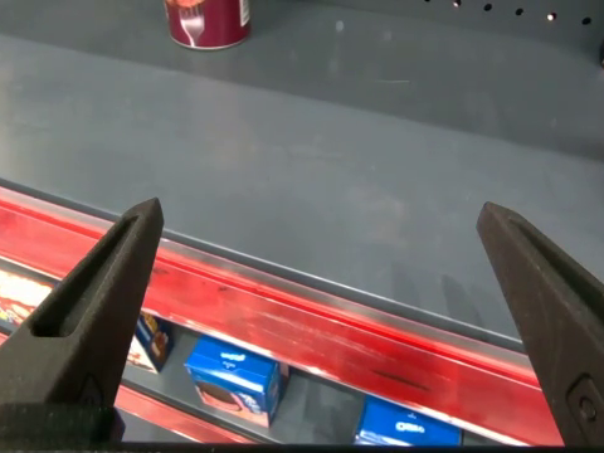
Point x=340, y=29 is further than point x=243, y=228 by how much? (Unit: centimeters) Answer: 12.8cm
